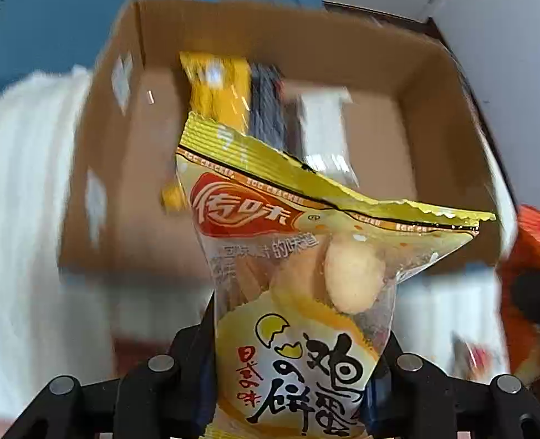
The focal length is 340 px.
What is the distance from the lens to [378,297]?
0.083 m

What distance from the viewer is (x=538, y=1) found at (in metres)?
1.004

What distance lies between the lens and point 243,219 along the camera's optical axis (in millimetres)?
94

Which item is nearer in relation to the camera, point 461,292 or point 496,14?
point 461,292

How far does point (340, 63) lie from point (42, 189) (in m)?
0.341

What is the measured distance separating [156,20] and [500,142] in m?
1.856

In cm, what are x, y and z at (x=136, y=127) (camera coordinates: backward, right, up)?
(-32.1, -13.7, 9.3)

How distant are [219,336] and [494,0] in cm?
208.7

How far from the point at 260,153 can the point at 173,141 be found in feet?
0.862

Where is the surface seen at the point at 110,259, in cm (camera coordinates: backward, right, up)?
(-27.6, -14.1, -3.6)

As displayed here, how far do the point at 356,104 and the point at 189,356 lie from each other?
367 mm

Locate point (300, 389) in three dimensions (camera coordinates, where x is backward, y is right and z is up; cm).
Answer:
(-8.4, 0.8, -4.6)

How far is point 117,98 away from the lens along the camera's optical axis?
0.264 m

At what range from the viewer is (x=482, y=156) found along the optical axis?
27.2 centimetres

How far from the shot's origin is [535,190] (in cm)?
133.2

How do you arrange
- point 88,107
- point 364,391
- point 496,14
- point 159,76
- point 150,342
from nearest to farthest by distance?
point 364,391 < point 88,107 < point 150,342 < point 159,76 < point 496,14

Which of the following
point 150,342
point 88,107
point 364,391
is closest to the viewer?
point 364,391

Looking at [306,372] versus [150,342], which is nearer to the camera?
[306,372]

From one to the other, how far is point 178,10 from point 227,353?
0.982 feet

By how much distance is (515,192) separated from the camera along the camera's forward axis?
1465 mm

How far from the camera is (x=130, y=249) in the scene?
0.297 metres

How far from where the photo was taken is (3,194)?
0.885 feet
